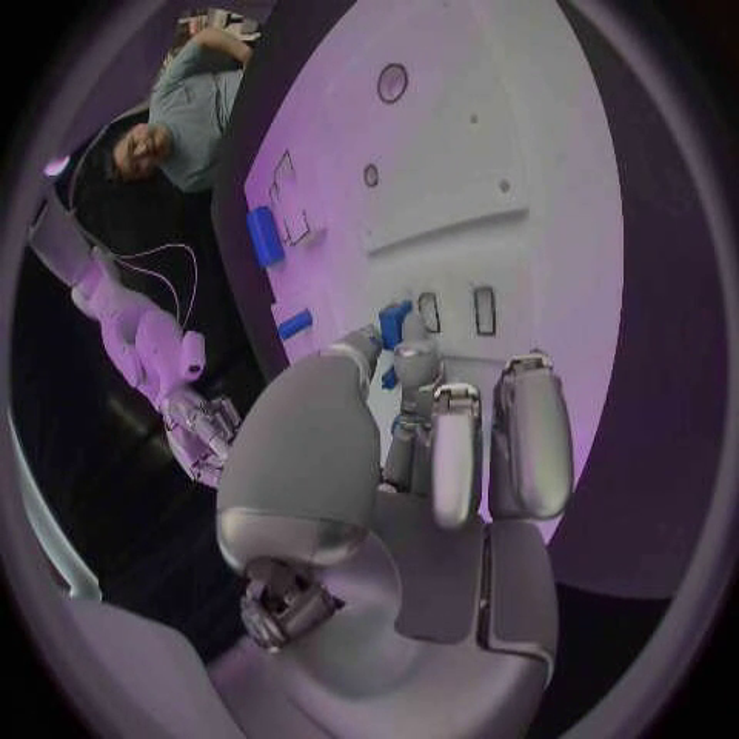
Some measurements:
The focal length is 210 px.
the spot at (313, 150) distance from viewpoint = 13 centimetres
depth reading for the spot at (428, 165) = 9 centimetres
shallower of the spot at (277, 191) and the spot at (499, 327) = The spot at (499, 327)
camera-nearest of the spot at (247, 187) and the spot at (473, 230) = The spot at (473, 230)
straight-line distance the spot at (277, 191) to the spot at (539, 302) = 23 centimetres
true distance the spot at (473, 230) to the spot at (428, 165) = 4 centimetres
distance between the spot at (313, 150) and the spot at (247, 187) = 18 centimetres
